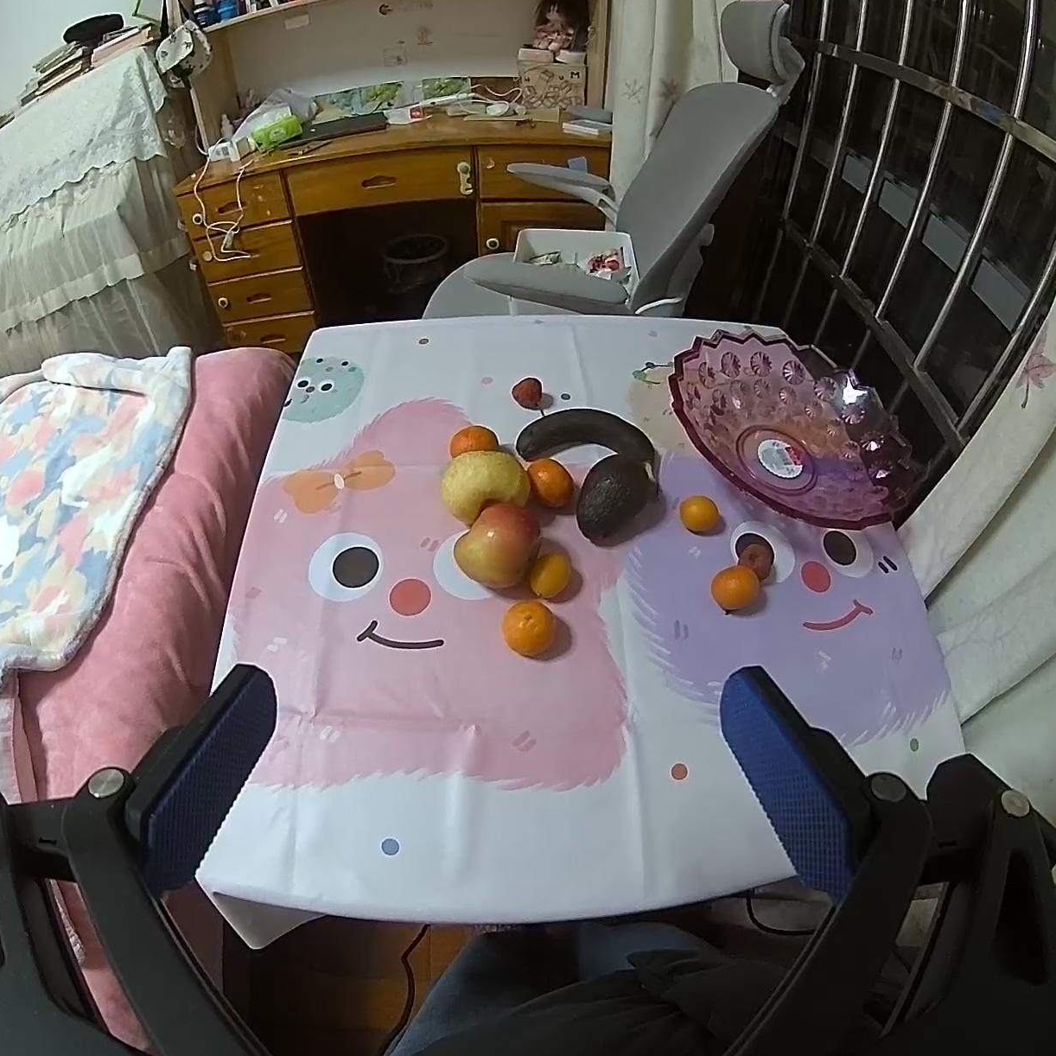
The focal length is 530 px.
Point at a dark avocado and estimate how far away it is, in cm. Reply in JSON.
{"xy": [613, 497], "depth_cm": 42.6}
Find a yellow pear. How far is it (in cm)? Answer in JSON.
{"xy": [483, 484], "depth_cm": 41.8}
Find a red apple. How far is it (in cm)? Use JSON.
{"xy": [496, 544], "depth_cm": 38.9}
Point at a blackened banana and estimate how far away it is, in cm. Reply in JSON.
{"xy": [587, 438], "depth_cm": 51.0}
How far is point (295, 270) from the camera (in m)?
1.310
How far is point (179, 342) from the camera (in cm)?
135.5
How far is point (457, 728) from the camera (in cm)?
36.5
